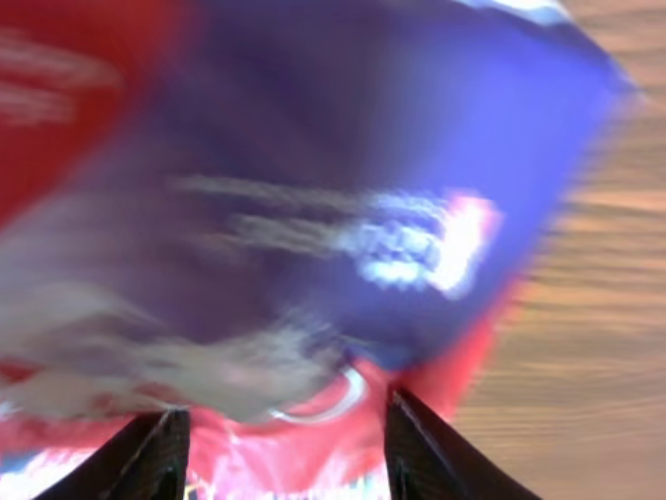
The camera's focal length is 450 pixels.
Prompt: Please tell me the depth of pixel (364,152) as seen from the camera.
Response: About 12.6 cm.

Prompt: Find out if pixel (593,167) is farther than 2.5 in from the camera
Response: Yes.

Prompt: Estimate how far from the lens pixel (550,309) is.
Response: About 16.1 cm.

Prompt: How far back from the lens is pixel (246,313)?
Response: About 14.2 cm.

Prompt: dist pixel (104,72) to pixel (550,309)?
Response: About 15.4 cm.

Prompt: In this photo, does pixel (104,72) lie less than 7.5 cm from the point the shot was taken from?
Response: No.

